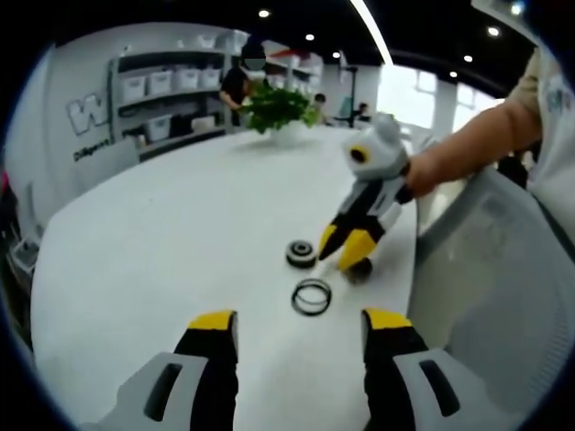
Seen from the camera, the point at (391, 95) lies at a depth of 366.1 cm.
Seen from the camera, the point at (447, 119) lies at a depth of 312.5 cm.
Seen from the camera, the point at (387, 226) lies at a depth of 19.8 cm.
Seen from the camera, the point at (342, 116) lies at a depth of 189.9 cm.
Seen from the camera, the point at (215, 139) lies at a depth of 111.4 cm.
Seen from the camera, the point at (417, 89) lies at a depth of 322.9 cm.
